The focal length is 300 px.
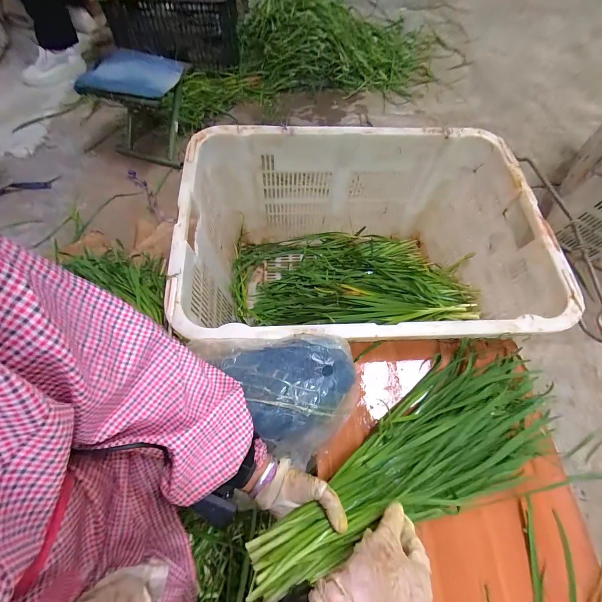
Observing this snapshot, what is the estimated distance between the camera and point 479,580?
40.4 cm

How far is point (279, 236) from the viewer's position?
0.903 m

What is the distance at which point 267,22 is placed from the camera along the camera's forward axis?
94.1cm

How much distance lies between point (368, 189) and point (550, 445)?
2.055 ft

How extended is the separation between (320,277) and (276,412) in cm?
47.5

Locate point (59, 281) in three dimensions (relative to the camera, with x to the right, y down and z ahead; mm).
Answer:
(-198, -16, 244)

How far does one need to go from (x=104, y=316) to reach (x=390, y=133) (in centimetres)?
61.8

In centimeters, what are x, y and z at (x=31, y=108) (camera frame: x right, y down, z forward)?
(-103.5, -73.9, 114.3)

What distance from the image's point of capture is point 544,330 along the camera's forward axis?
0.464 m

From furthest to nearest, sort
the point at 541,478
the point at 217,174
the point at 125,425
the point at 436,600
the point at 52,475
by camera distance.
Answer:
the point at 217,174
the point at 541,478
the point at 436,600
the point at 125,425
the point at 52,475

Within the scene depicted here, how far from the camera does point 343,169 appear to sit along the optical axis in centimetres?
69.5

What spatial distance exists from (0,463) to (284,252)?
757mm

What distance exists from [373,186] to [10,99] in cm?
148.9

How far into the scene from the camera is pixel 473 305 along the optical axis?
644mm

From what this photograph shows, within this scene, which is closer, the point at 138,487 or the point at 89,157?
the point at 138,487

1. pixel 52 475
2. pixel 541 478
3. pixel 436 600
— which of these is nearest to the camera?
pixel 52 475

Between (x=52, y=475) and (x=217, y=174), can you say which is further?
(x=217, y=174)

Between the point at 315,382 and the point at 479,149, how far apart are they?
623 mm

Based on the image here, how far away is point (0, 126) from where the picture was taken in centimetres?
112.3

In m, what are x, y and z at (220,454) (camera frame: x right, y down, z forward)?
(-0.089, 0.170, 0.328)

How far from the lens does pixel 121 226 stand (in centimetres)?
90.7

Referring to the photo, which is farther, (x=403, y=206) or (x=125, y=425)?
(x=403, y=206)

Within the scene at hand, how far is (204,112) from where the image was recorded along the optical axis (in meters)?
1.093
